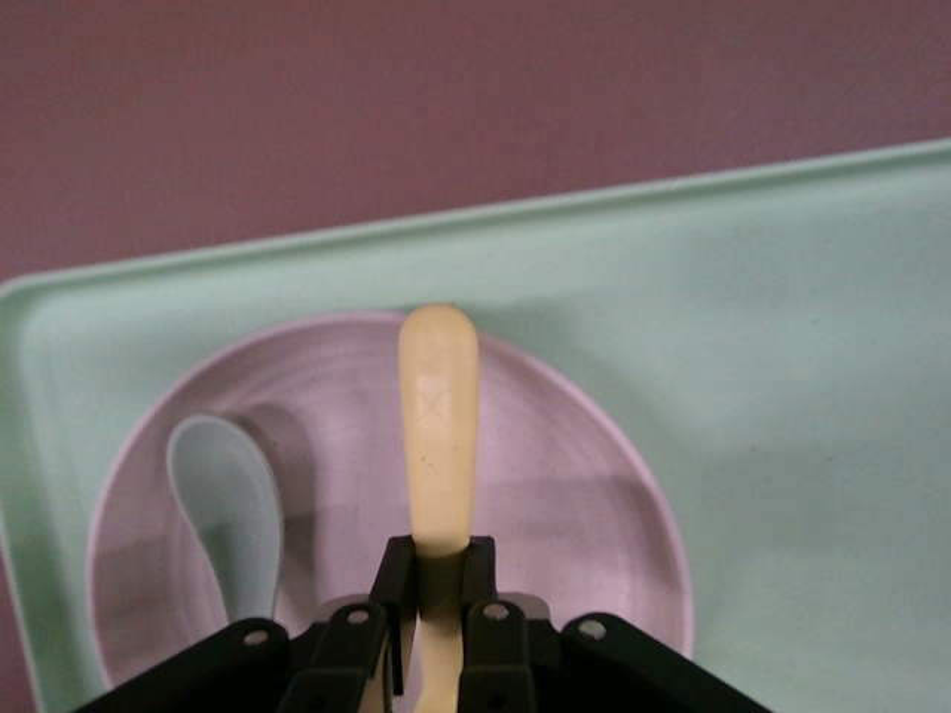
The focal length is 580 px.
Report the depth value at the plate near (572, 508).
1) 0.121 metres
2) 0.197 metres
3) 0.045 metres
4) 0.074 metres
2
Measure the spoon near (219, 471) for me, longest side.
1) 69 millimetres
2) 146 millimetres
1
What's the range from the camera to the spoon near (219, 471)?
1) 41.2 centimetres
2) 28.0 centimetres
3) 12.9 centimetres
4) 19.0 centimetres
4
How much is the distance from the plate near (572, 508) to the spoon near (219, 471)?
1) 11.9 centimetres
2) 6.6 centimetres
1
